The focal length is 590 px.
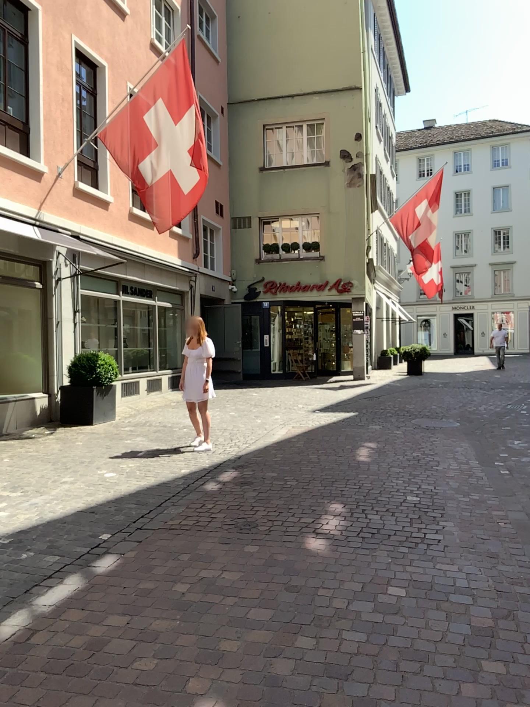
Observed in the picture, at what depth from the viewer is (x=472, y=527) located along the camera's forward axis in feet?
13.8

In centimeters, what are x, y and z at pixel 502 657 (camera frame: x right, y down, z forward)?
(102, 132, 256)

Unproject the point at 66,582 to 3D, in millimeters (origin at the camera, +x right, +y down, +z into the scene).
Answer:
(-1148, 1328, 3398)

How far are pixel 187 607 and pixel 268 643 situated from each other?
555 millimetres

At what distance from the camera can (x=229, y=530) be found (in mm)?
4180

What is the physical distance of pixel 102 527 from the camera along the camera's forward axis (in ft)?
14.5

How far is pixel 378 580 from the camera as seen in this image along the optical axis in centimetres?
332

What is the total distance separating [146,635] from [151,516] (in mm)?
1895

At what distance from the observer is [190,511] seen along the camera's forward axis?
15.4 ft

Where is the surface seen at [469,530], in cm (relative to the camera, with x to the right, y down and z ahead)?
(143, 125, 415)

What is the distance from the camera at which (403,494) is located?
16.1 ft

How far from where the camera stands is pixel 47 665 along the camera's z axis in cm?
251

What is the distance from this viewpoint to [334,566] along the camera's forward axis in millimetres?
3510

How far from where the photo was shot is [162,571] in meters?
3.52
